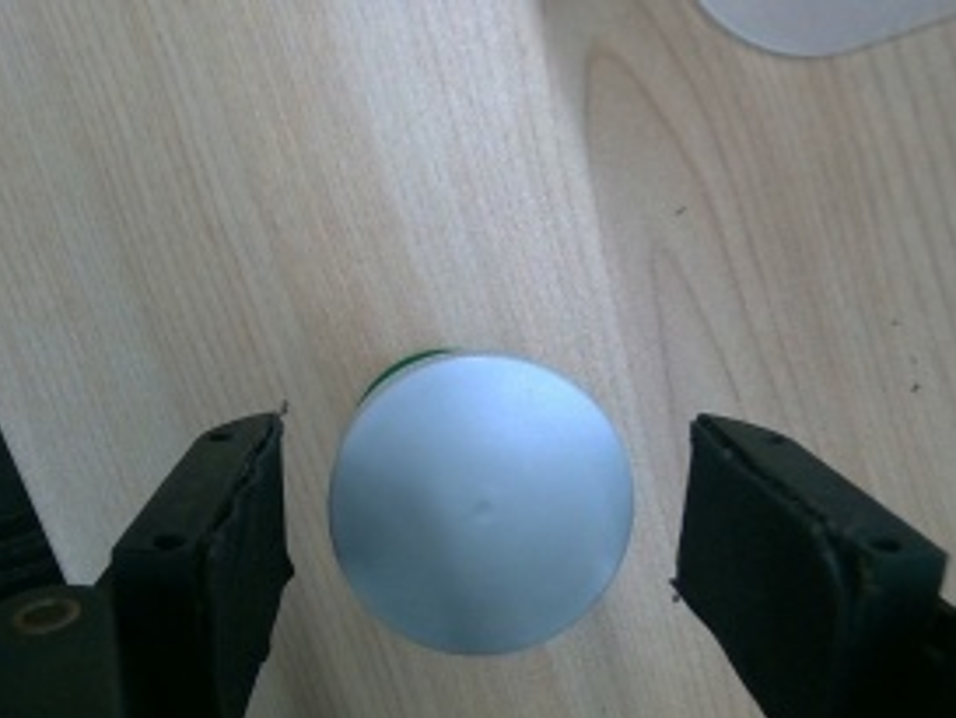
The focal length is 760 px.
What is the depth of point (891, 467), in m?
0.156
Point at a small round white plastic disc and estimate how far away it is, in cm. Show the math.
Pixel: (478, 495)
Opposite edges: (330, 504), (632, 504)
Size in the image = 632 - 330 = 302 px
Actual size ≈ 3.9 cm
Depth = focal length · actual size / size in the image = 760 · 3.9 / 302 = 9.8 cm
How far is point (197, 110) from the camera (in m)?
0.142
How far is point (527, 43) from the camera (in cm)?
14.3
